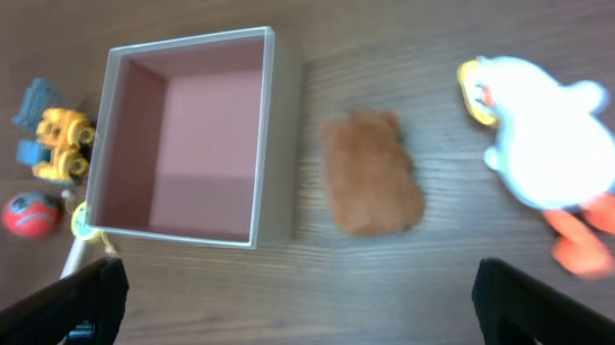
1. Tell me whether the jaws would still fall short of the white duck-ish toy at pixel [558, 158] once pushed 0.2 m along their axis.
no
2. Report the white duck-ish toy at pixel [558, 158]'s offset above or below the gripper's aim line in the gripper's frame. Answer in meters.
down 0.041 m
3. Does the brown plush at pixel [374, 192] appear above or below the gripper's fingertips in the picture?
above
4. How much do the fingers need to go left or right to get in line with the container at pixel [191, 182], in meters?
left 0.124 m
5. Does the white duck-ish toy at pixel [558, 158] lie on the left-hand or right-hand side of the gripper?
right
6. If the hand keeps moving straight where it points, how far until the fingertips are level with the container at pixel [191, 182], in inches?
about 11.8 in
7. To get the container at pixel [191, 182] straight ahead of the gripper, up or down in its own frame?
down
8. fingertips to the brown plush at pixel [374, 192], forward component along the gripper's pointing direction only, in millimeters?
about 169 mm
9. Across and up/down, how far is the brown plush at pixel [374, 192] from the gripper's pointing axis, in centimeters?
right 6.0 cm, then down 7.8 cm
